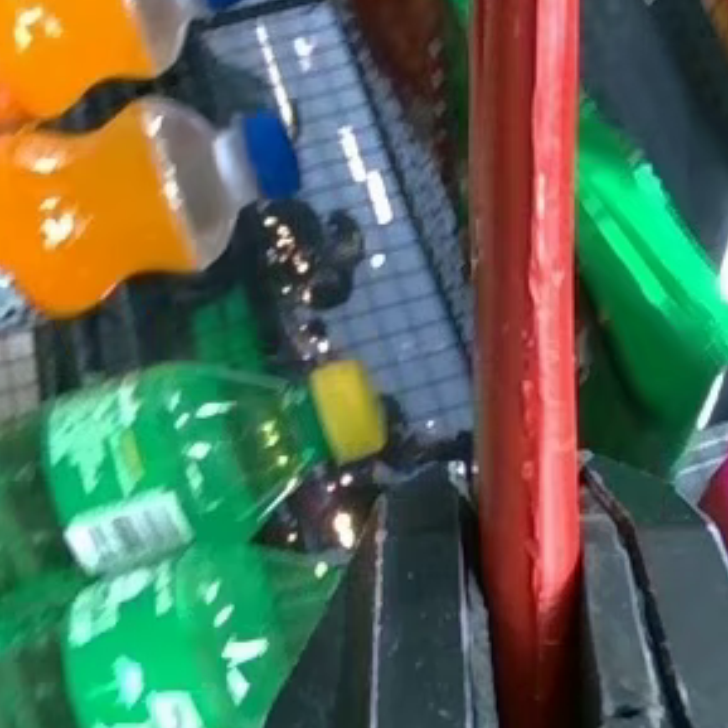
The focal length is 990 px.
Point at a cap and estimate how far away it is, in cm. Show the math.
Location: (348, 401)
Edge pixels: (335, 364), (366, 457)
Apparent size = √((366 − 335)² + (457 − 364)²) = 98 px
Physical size ≈ 3.0 cm
Depth = focal length × physical size / apparent size = 990 × 3.0 / 98 = 30.3 cm
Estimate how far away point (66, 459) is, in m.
0.281
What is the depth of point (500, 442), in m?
0.070
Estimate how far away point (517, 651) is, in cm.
7.2
